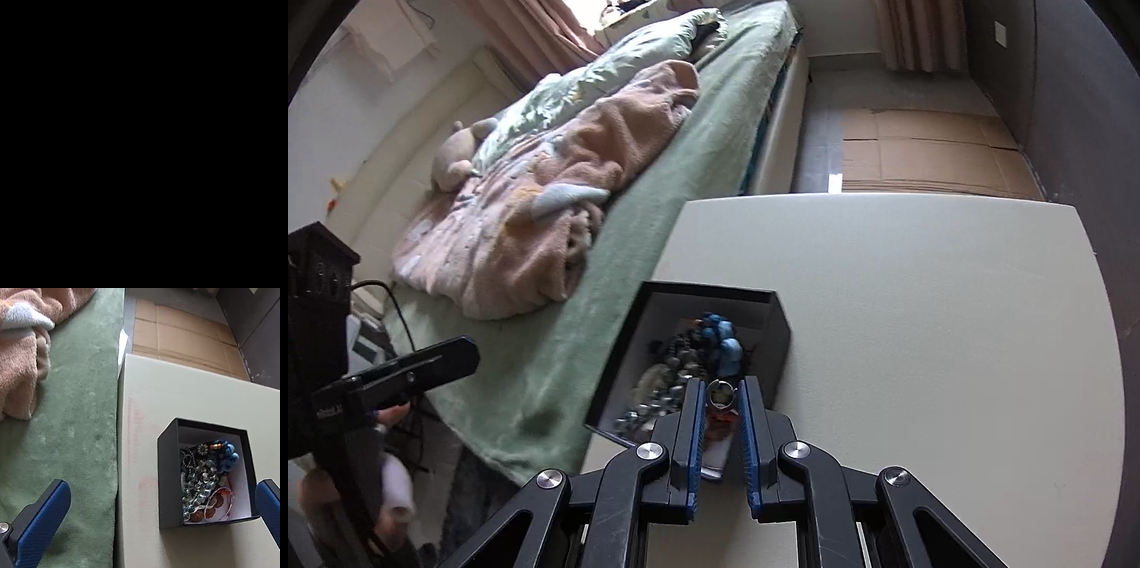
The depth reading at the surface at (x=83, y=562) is 194 mm.
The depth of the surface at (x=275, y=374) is 926 mm.
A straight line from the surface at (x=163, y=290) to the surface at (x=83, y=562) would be 1637 mm long.
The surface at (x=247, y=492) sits 234 mm from the camera.
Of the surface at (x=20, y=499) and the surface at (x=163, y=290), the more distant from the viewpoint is the surface at (x=163, y=290).
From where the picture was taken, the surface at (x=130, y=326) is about 1061 mm away.
